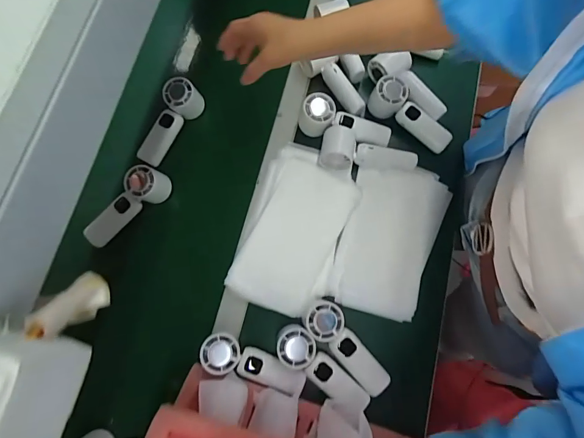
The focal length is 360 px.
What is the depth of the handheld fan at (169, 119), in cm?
61.2
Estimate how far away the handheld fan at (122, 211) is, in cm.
57.0
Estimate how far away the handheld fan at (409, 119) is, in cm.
59.6
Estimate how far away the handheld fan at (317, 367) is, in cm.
50.5
